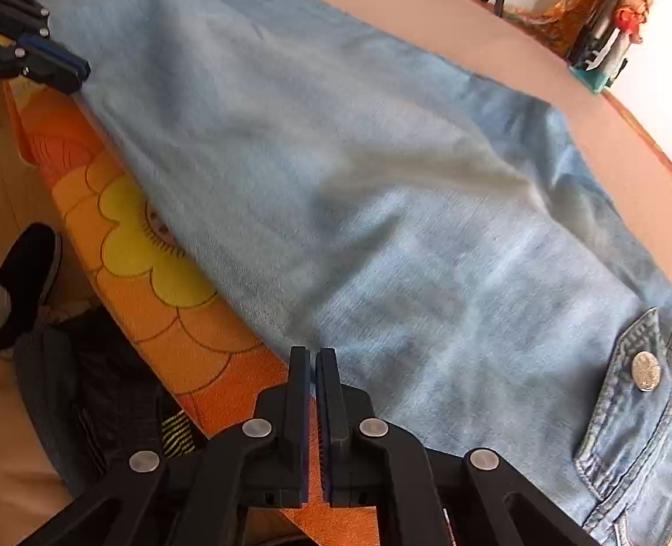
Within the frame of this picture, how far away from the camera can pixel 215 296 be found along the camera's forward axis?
133mm

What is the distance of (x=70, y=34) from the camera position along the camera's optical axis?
0.19 m

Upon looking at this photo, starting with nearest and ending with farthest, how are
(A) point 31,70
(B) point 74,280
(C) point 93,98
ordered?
(A) point 31,70
(C) point 93,98
(B) point 74,280

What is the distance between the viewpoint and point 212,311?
0.428ft

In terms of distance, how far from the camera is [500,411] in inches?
4.65

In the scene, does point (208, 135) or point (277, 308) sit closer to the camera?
point (277, 308)

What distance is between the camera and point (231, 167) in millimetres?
148

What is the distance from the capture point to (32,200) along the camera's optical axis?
1.715 ft

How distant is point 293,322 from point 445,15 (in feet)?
1.32

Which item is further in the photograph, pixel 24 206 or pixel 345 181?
pixel 24 206

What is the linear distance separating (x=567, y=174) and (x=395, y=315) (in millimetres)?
163

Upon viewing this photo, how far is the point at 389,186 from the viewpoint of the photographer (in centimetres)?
14.8

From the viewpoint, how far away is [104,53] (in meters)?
0.18

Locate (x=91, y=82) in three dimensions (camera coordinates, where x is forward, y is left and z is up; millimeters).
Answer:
(165, 153, 122)

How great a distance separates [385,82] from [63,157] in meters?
0.20

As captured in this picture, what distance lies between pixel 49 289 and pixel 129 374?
0.895 ft

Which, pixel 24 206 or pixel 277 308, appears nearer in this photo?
pixel 277 308

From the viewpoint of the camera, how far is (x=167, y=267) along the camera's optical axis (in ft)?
0.44

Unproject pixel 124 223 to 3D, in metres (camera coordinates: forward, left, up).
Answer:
(0.139, 0.094, 0.021)

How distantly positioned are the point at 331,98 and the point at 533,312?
147mm

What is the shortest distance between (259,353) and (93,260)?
84mm

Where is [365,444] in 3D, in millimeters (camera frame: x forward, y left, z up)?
(72, -7, -38)

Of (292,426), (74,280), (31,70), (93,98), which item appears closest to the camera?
(292,426)
